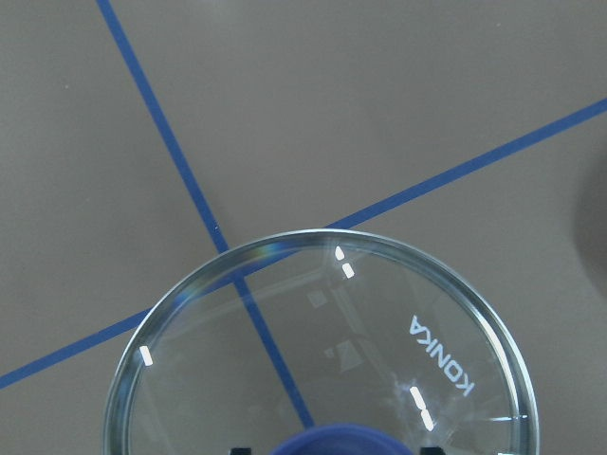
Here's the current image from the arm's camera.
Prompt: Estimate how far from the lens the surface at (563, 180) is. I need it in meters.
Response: 0.371m

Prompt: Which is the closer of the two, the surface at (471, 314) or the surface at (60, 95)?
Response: The surface at (471, 314)

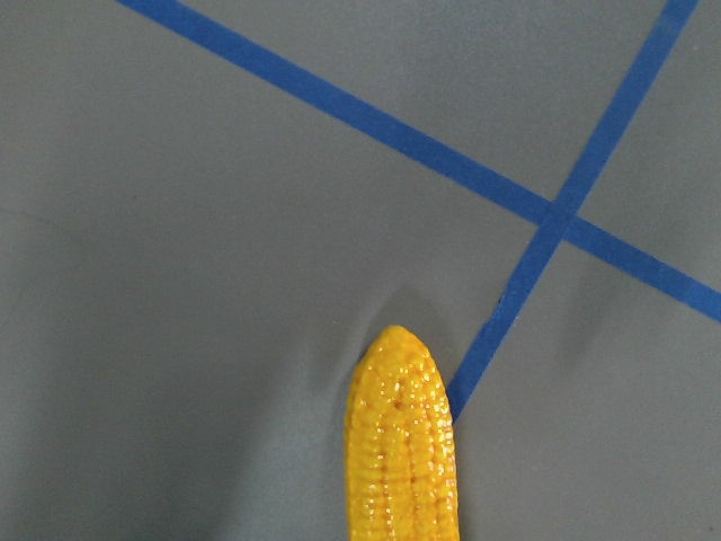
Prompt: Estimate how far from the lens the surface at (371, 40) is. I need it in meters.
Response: 0.181m

